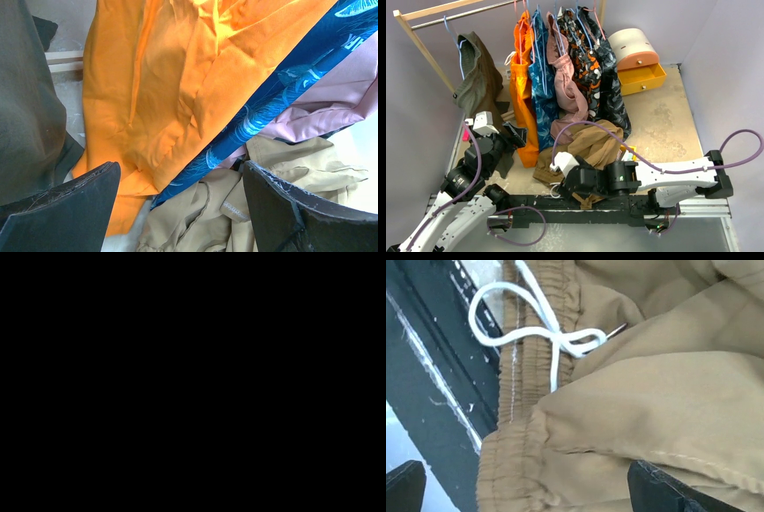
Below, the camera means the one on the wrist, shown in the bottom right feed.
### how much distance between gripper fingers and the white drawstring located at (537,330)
roughly 14.3 centimeters

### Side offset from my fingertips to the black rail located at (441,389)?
7.2 centimeters to the left, approximately.

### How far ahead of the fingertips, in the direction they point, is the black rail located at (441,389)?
Approximately 14.1 centimeters.

